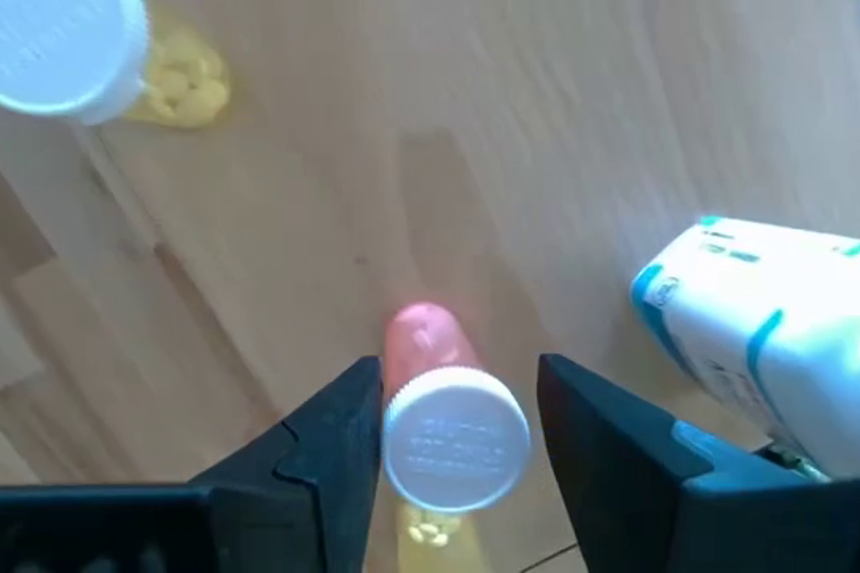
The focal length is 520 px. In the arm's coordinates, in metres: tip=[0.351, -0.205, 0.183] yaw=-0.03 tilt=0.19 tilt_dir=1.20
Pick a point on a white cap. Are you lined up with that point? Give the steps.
White cap: pixel (50, 54)
Spot straight below the gripper: (469, 373)
Gap right in the picture ≈ -0.064 m
Gap up in the picture ≈ 0.057 m
Picture right, in the arm's axes = (cos(yaw), sin(yaw)) = (cos(-0.03), sin(-0.03)) = (1.000, -0.030)
Picture up, in the arm's axes = (-sin(yaw), cos(yaw)) = (0.030, 1.000)
Move = gap right × picture right + gap up × picture up = -0.064 × (1.000, -0.030) + 0.057 × (0.030, 1.000) = (-0.062, 0.059) m
New position = tip + move = (0.351, -0.205) + (-0.062, 0.059) = (0.289, -0.146) m
Length of the move = √((-0.062)² + 0.059²) = 0.086 m
Lined up (within 0.02 m)? 0.086 ≥ 0.02, so no
